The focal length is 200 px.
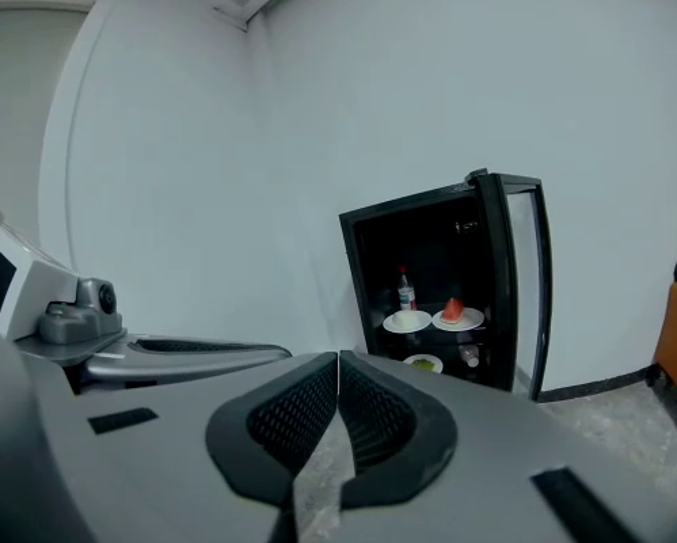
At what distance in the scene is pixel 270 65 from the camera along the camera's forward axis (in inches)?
34.65

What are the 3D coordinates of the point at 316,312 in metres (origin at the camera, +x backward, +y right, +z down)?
(-1.124, -0.119, 0.229)

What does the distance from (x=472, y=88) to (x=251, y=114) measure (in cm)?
109.6

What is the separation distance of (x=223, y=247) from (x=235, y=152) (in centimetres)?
48.0

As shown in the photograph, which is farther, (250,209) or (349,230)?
(250,209)

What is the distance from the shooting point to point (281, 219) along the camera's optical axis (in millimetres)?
1074

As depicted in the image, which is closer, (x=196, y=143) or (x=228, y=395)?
(x=228, y=395)

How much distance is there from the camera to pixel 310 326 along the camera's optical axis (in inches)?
45.88

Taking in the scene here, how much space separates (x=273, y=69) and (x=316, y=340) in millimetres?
1663

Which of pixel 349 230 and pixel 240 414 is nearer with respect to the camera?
pixel 240 414

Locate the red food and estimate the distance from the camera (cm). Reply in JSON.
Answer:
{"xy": [455, 308], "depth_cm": 54.9}

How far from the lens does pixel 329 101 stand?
800 millimetres

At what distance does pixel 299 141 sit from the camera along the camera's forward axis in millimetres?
926

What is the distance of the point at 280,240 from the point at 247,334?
0.500 metres

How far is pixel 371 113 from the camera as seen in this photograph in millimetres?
735

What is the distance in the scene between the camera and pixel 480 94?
1.692 ft

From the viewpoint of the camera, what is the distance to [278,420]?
6.6cm

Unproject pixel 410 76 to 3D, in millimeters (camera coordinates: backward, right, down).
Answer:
(-613, 304, -805)
